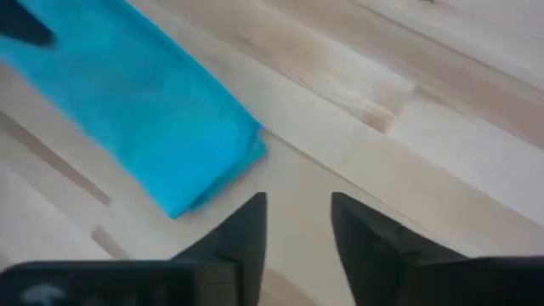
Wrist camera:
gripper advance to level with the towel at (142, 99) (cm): 15.6
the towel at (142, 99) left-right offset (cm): left: 13.0
